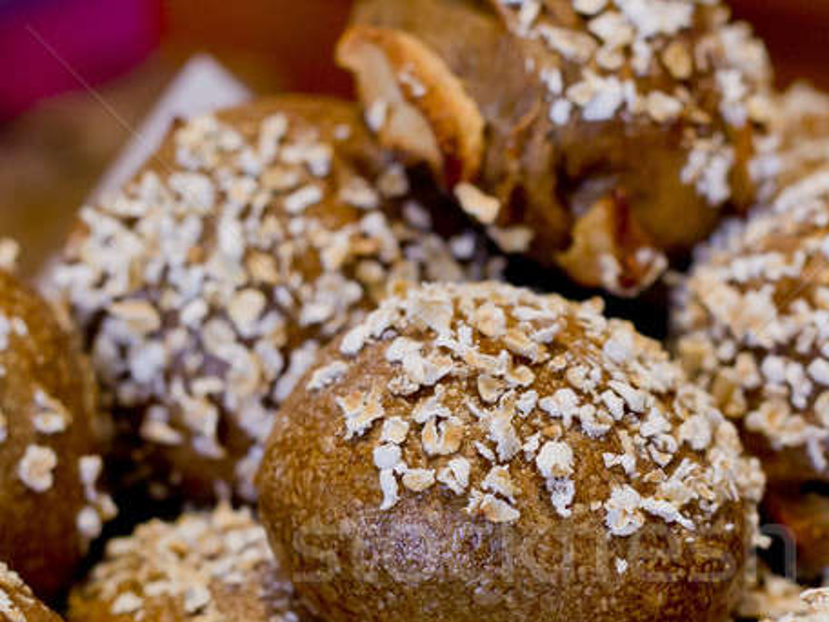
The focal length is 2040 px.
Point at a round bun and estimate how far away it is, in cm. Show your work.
Position in the image: (509, 499)
Endpoints: (277, 422), (739, 575)
Apparent size = √((739 - 277)² + (575 - 422)²) = 487 px
Physical size ≈ 9.0 cm
Distance from the camera = focal length × physical size / apparent size = 2040 × 9.0 / 487 = 37.7 cm
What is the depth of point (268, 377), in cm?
44.5
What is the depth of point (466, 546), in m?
0.367
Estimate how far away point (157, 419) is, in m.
0.455
